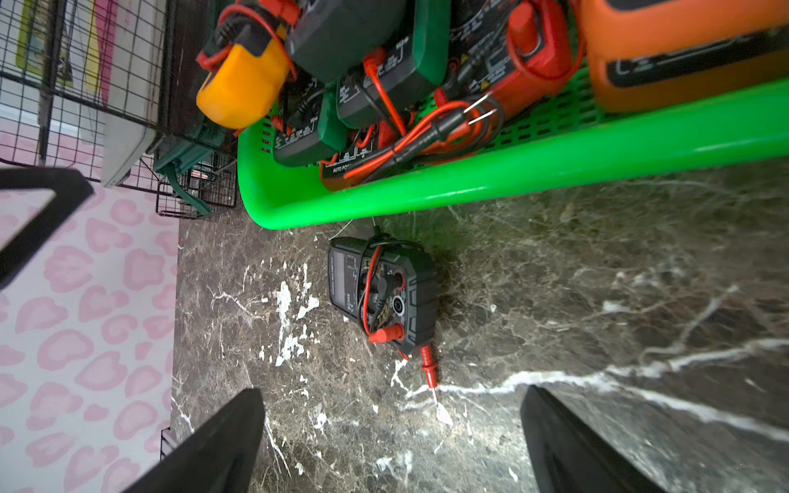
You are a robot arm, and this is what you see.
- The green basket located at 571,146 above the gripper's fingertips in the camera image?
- yes
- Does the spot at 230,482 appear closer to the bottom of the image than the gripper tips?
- yes
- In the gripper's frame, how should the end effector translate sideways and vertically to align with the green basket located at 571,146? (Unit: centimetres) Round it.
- right: 6 centimetres, up: 8 centimetres
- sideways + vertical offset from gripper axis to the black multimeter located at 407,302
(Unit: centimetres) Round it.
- right: 1 centimetre; down: 2 centimetres
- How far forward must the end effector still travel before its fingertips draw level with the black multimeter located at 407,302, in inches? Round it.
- 3 inches
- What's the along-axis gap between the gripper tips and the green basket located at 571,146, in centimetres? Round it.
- 3 centimetres
